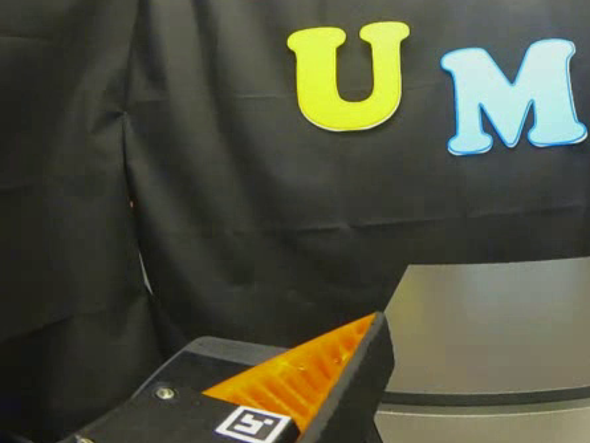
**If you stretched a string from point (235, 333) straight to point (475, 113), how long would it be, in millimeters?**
About 978mm.

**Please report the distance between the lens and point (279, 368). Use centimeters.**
About 12.9cm.

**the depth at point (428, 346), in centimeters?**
About 37.1cm.

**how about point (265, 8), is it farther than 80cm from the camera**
Yes.

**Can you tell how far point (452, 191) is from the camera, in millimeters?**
About 1041mm.

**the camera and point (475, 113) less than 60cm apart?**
No.

